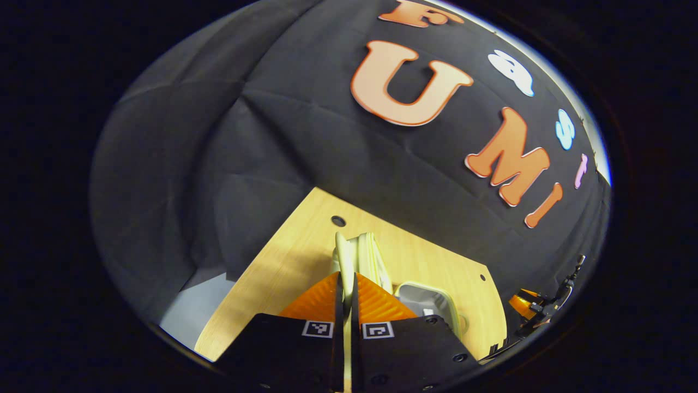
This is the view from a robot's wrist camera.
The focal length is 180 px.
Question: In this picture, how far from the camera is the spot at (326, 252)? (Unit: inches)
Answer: 19.2 inches

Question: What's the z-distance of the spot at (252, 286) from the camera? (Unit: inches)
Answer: 11.1 inches

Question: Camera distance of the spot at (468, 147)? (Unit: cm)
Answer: 47.7 centimeters

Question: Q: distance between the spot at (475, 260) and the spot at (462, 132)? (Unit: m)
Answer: 0.789 meters

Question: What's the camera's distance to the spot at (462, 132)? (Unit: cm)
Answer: 45.4 centimeters

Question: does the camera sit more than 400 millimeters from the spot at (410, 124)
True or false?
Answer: True

